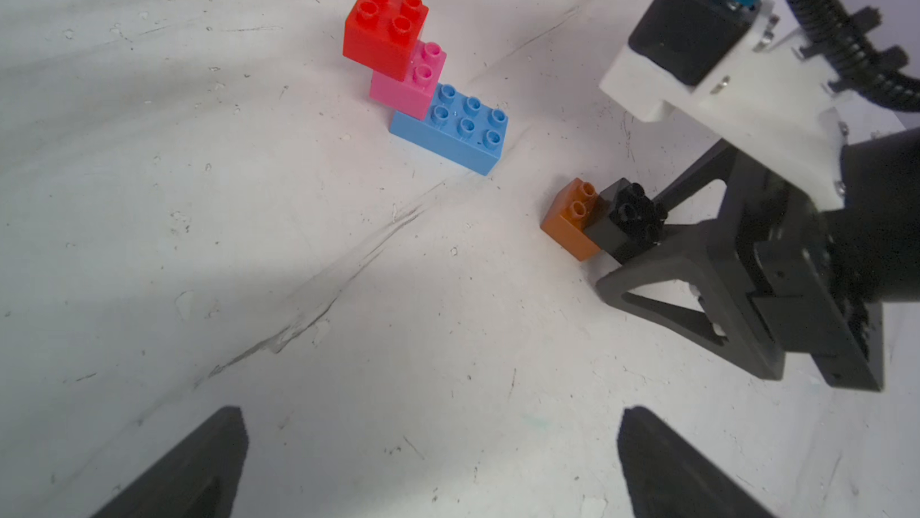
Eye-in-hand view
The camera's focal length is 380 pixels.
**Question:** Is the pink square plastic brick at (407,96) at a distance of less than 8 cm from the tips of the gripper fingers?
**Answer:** No

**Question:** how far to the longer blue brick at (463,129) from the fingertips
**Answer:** Approximately 14.8 cm

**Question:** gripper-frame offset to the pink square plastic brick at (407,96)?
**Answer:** Left 1.5 cm, up 5.0 cm and forward 13.7 cm

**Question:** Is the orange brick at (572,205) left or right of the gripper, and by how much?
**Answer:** Right 7.6 cm

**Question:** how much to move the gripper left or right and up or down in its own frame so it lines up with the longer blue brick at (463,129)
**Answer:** Right 1.4 cm and up 3.2 cm

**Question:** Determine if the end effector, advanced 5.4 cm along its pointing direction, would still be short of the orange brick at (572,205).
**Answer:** Yes

